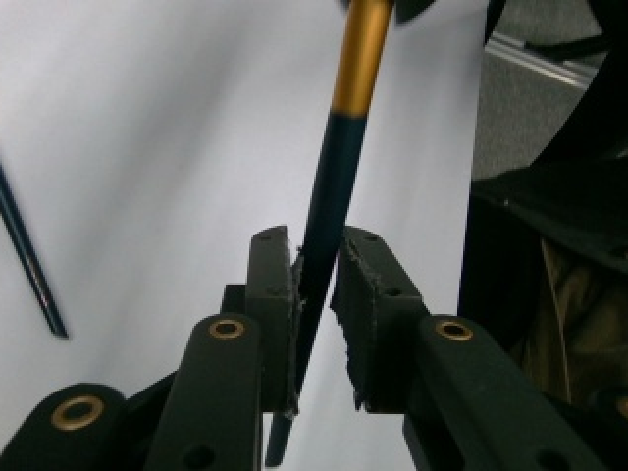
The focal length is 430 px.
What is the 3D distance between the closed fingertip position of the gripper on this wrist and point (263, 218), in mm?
102

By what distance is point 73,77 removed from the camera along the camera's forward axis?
21.4cm

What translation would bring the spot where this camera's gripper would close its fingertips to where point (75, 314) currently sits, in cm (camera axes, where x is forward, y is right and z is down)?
(5.9, -10.1, 2.6)

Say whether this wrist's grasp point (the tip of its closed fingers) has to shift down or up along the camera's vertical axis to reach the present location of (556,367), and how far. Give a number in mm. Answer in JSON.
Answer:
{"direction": "down", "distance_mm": 84}

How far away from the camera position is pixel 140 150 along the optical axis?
0.208 metres

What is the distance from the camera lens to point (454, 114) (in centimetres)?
26.7

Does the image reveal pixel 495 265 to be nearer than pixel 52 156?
No

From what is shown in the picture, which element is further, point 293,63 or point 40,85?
point 293,63

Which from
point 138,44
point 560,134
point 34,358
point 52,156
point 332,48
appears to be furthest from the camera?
point 560,134

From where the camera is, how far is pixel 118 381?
0.552ft

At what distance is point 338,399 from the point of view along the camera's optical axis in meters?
0.189

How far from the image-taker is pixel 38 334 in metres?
0.167

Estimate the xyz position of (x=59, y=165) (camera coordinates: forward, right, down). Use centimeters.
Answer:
(19.5, -12.3, -3.4)

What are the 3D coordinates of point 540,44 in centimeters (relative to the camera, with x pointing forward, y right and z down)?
(142.2, 72.0, -61.3)

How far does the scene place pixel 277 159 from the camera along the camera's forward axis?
225 mm

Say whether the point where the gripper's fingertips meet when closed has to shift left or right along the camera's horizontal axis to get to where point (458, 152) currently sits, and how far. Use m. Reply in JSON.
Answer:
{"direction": "right", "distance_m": 0.084}

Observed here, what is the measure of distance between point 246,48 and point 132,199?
0.116 metres

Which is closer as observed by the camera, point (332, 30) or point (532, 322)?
point (332, 30)

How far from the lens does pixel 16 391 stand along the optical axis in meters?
0.158

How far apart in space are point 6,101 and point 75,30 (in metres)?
0.057

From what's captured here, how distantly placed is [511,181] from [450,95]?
0.695ft

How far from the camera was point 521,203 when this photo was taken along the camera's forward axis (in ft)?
1.313

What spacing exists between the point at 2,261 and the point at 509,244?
0.343 m

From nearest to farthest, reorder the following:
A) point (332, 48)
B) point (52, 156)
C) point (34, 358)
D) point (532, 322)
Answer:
point (34, 358)
point (52, 156)
point (332, 48)
point (532, 322)

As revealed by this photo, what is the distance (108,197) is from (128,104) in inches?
2.14

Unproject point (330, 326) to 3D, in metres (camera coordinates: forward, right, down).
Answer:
(0.200, 0.007, 0.042)

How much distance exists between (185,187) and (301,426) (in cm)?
12.3
